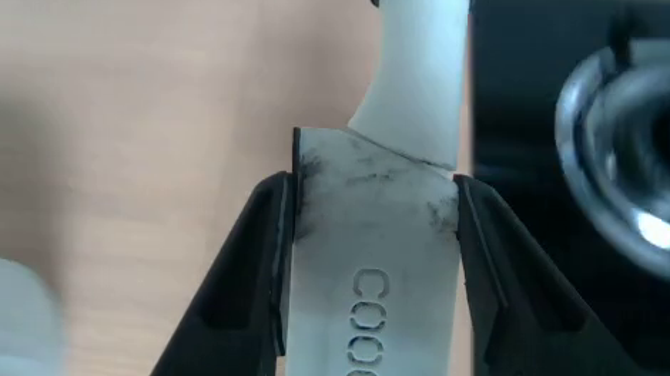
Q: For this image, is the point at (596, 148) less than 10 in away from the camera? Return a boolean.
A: False
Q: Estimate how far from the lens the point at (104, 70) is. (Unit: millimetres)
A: ~449 mm.
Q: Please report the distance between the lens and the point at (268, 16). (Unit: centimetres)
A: ~47.6 cm.
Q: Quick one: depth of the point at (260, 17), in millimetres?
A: ~475 mm.
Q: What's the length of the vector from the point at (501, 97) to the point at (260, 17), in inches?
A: ~9.9 in.
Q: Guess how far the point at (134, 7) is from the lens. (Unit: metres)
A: ~0.485 m.
